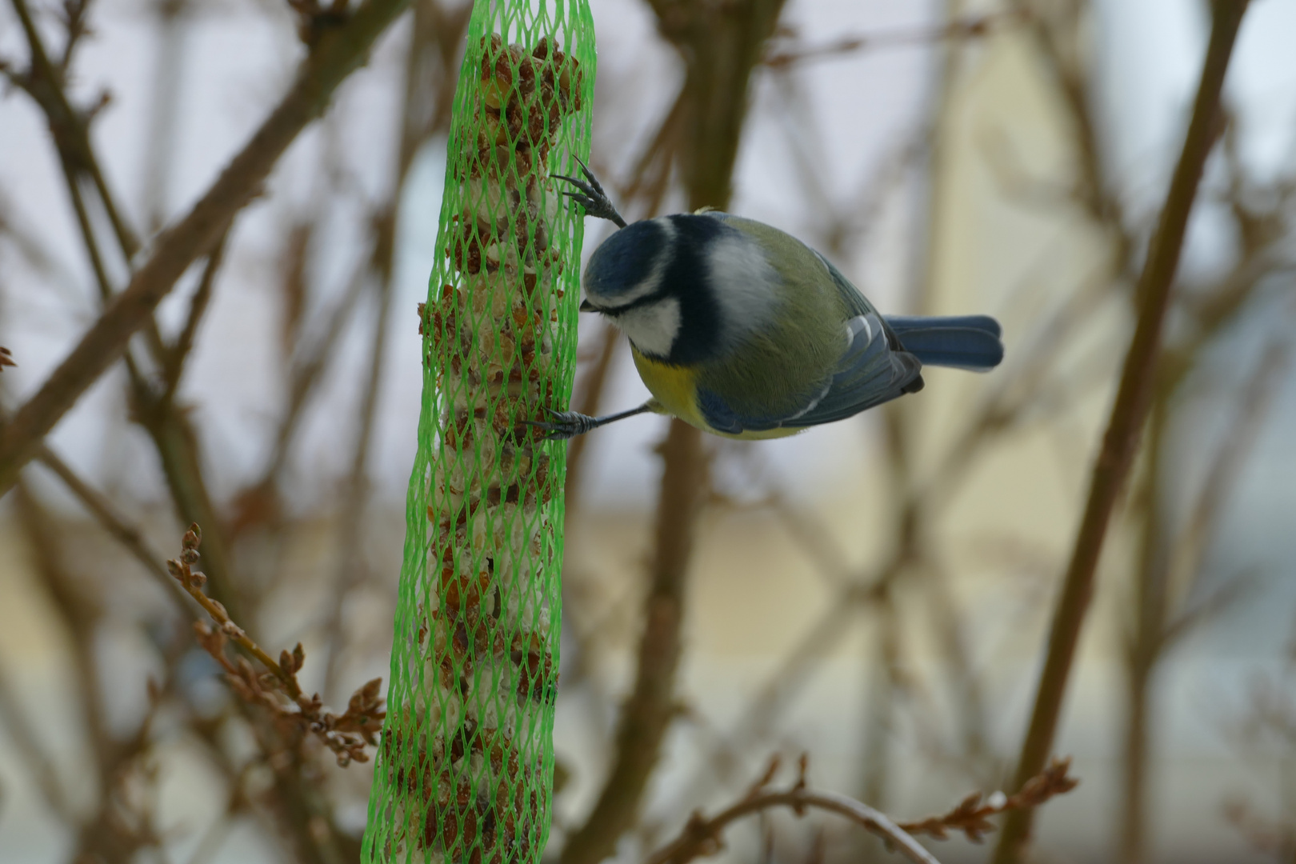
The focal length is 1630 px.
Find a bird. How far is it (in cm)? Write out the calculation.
Position in the image: (754, 326)
Endpoints: (586, 288), (994, 366)
Size in pixels = √((994 - 586)² + (366 - 288)²) = 415 px
Real size ≈ 11.6 cm
Distance = focal length · real size / size in pixels = 1630 · 11.6 / 415 = 45.6 cm
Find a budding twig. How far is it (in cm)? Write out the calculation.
Position in the image: (280, 673)
Endpoints: (166, 564), (368, 755)
Size in pixels = √((368 - 166)² + (755 - 564)²) = 278 px
Real size ≈ 5.9 cm
Distance = focal length · real size / size in pixels = 1630 · 5.9 / 278 = 34.6 cm
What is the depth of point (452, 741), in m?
0.374
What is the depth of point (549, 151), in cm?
38.5
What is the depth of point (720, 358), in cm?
44.8
